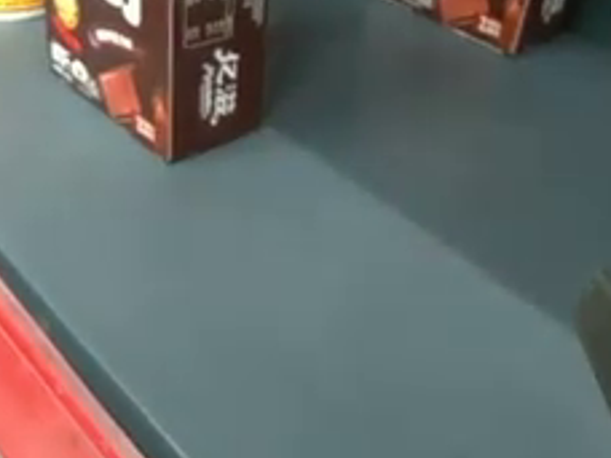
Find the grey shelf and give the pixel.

(405, 344)

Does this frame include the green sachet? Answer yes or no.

No

